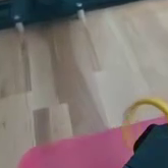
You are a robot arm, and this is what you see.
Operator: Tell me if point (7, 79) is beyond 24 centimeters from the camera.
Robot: yep
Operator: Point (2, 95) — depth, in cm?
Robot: roughly 48 centimeters
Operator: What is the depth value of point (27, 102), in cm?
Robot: roughly 46 centimeters
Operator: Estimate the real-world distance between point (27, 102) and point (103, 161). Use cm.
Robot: roughly 17 centimeters
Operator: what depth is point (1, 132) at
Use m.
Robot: roughly 0.43 meters
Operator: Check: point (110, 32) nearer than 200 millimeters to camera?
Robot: nope
